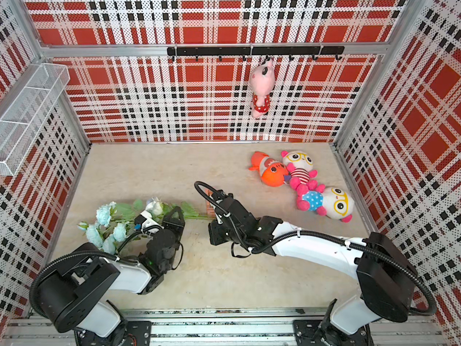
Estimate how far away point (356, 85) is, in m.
1.046
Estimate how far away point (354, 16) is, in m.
0.851
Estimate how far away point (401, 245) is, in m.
0.898
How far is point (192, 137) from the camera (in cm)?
127.8
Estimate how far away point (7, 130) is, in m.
0.732
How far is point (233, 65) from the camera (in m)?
0.986
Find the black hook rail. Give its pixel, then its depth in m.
(315, 51), 0.900 m
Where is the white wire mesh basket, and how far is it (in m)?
(6, 146), 0.710 m
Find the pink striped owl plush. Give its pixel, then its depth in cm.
(300, 165), 106.4 cm
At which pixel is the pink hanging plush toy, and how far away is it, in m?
(262, 77), 0.916 m
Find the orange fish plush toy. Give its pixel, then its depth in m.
(273, 173), 1.013 m
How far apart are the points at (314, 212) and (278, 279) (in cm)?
28.8
